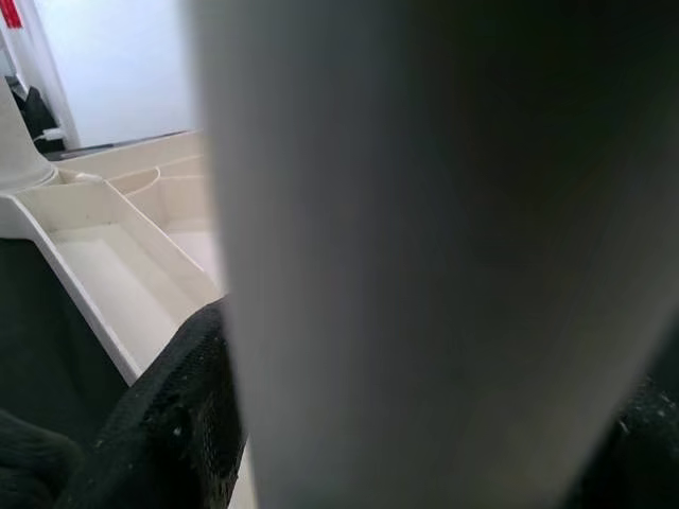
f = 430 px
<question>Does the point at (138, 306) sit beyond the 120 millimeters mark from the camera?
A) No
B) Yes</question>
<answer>B)</answer>
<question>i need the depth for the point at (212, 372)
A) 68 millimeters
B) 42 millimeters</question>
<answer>A)</answer>
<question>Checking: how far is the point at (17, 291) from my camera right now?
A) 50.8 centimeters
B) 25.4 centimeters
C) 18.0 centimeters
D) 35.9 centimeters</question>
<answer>B)</answer>
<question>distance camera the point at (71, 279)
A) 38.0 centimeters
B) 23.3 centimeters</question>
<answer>B)</answer>
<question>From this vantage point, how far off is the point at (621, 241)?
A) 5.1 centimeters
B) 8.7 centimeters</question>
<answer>A)</answer>
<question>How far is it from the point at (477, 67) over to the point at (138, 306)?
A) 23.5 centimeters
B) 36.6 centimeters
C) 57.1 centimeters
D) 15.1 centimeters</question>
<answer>A)</answer>
